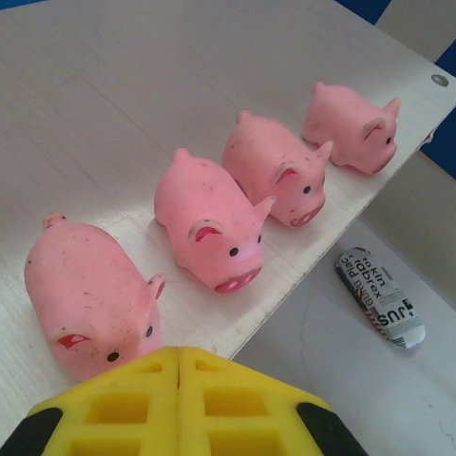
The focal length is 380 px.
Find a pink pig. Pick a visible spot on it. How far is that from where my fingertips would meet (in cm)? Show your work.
Where the fingertips would meet: pixel (179, 366), depth: about 9.4 cm
Pink pig: pixel (93, 301), depth: about 9.1 cm
Ahead = object depth - fingertip depth = 9.1 - 9.4 = -0.3 cm
Right of the fingertips: about -2.1 cm
Down from the fingertips: about -1.7 cm
Distance = sqrt(ahead^2 + right^2 + down^2) = sqrt((-0.3)^2 + (-2.1)^2 + (-1.7)^2) = 2.7 cm
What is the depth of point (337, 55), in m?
0.246
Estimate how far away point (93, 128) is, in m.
0.160
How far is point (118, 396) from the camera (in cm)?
7.1
